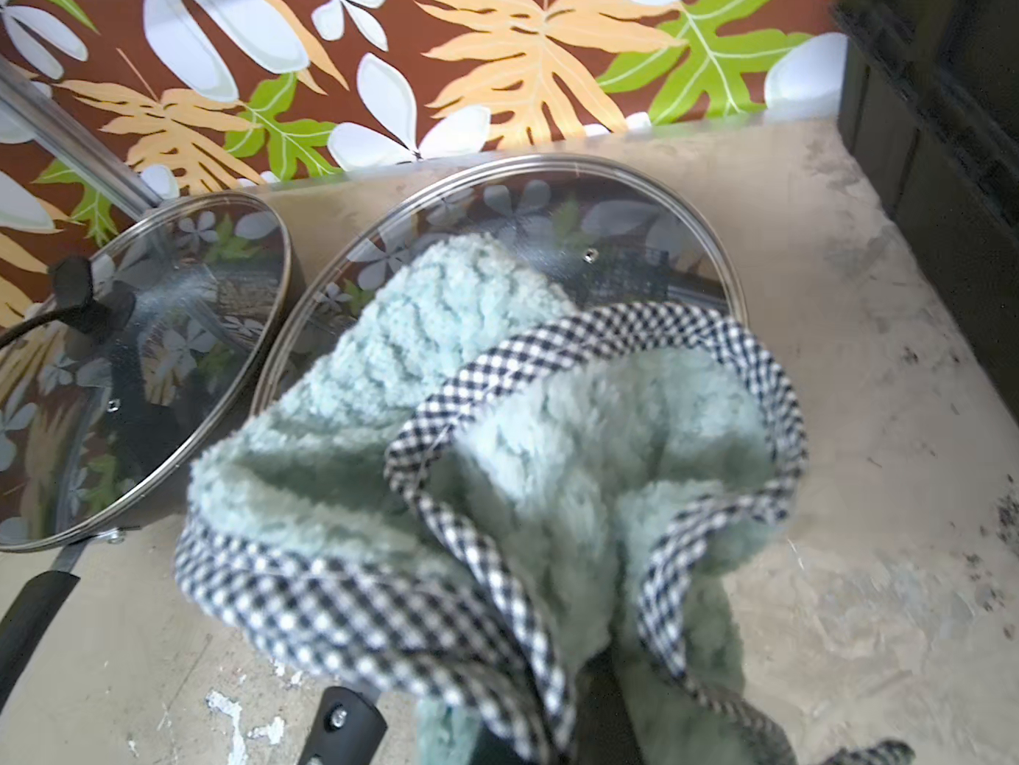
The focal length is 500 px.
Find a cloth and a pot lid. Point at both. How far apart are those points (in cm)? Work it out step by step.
Cloth: pixel (490, 504), depth ≈ 8.1 cm
Pot lid: pixel (98, 403), depth ≈ 36.0 cm
Difference in the image plane ≈ 31.9 cm
Depth difference = 36.0 - 8.1 = 27.9 cm
Distance = √(difference in the image plane² + depth difference²) = √(31.9² + 27.9²) = 42.4 cm
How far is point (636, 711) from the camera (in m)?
0.074
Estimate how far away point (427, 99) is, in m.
0.538
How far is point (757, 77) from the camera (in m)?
0.457
